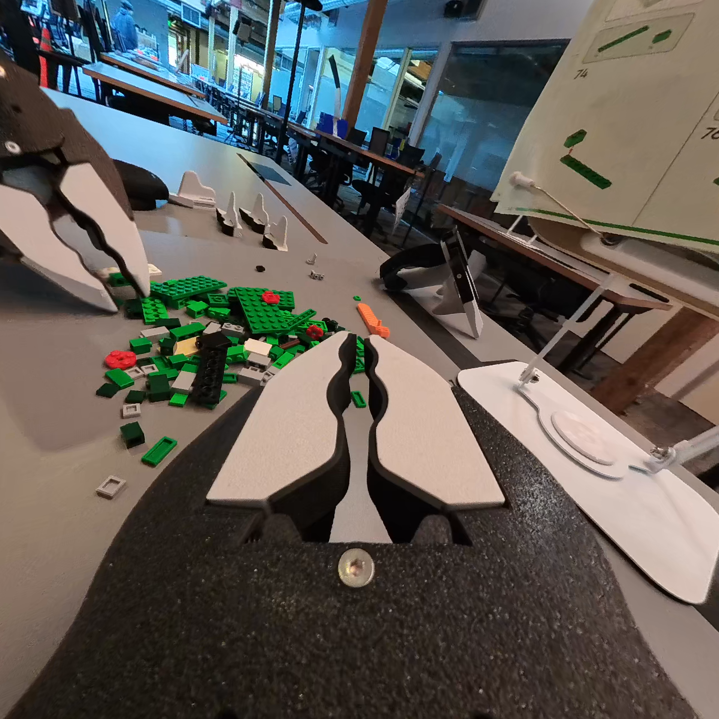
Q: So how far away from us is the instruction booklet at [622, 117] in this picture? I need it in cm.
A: 20.6 centimetres from the camera.
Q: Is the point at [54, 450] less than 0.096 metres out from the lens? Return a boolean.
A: false
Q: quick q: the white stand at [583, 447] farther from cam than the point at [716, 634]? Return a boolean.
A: true
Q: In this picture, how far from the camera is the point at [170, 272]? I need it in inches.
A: The depth is 11.9 inches.
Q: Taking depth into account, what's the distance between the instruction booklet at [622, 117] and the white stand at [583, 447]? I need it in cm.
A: Approximately 25.6 centimetres.
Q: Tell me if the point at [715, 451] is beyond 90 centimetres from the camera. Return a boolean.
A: true
